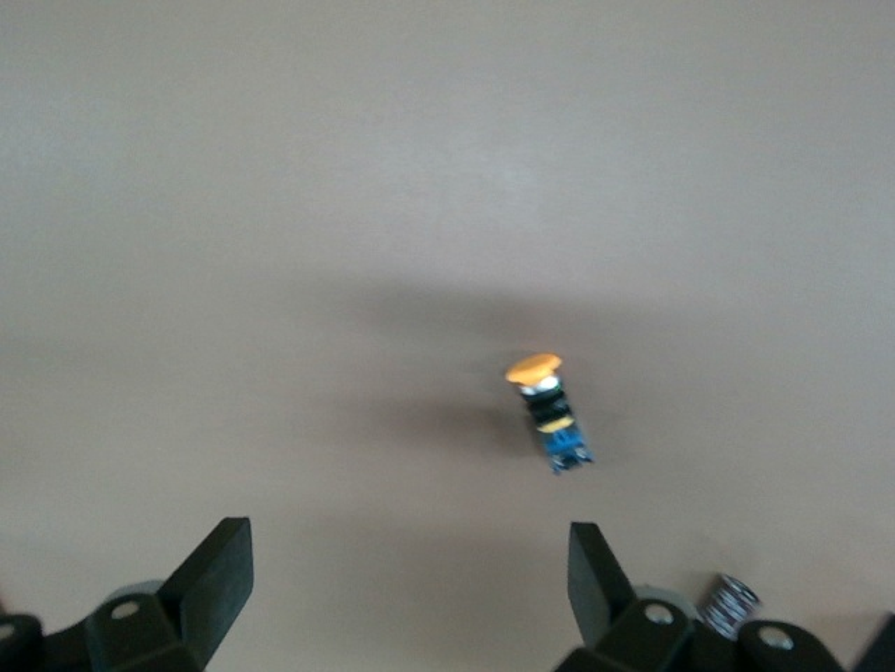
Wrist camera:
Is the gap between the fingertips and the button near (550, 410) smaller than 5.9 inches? no
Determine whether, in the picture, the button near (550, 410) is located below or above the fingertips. above
